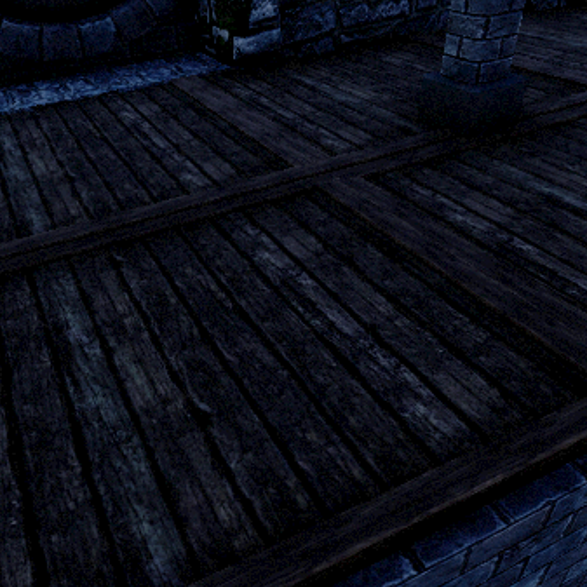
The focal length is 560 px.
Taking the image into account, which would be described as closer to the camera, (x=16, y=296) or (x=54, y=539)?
(x=54, y=539)

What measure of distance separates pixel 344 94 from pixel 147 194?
2.49 meters

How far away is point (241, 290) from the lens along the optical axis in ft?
9.44

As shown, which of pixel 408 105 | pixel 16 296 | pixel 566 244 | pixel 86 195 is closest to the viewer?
pixel 16 296

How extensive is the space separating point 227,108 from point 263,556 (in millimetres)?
4124

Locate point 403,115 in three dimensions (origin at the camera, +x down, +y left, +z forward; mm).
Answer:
(-1518, -893, 4885)

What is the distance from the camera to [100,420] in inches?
84.9

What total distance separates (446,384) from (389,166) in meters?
2.04

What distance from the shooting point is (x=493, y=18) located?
4029 millimetres

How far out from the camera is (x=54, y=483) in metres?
1.92

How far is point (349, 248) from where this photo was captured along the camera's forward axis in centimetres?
321

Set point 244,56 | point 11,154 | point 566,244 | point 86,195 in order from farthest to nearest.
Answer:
point 244,56 > point 11,154 > point 86,195 > point 566,244

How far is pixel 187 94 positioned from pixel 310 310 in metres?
3.56

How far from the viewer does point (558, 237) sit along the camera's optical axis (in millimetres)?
3314

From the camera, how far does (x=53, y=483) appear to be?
192 cm

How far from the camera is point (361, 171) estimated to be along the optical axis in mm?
3936

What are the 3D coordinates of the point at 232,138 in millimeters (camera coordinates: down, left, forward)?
(-1282, 522, 4522)

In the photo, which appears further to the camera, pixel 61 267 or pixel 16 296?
pixel 61 267

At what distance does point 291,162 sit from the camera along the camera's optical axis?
13.2ft

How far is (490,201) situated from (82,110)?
3.80 meters

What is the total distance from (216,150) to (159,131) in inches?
28.4

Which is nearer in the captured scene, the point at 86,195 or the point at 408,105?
the point at 86,195

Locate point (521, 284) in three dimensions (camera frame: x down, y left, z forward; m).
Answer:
(-0.05, -1.07, 2.90)
